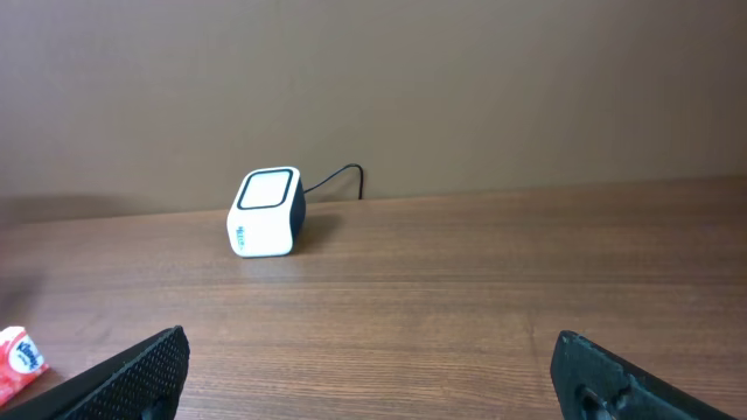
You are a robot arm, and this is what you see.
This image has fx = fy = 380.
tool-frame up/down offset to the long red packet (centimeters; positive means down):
+20.0
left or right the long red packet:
left
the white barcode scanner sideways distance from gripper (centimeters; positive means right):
-13.7
